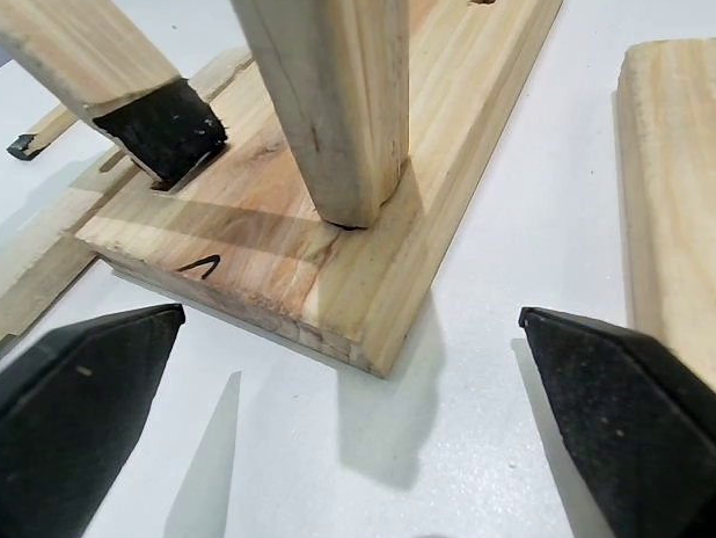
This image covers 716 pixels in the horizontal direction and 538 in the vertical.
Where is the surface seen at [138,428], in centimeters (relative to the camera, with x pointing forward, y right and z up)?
(7.9, -5.1, -3.7)

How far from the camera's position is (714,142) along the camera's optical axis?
0.110 metres

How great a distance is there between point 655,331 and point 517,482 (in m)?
0.051

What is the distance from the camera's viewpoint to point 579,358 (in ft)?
0.239

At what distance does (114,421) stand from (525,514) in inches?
3.73

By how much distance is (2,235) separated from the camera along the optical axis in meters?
0.214

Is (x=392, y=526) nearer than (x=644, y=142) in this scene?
Yes

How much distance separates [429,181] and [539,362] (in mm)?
65

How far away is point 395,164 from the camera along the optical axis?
11.2 centimetres

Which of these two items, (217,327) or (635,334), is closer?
(635,334)

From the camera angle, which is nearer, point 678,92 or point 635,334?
point 635,334

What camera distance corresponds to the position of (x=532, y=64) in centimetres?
18.4

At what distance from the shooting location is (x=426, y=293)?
0.120 m

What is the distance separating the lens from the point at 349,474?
3.65 inches

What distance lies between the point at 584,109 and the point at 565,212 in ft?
0.194

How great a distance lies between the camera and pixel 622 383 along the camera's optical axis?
0.062 m

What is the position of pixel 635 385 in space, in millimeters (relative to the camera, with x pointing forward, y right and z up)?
(60, 48, -20)

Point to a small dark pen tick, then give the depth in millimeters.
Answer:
(216, 260), 121 millimeters
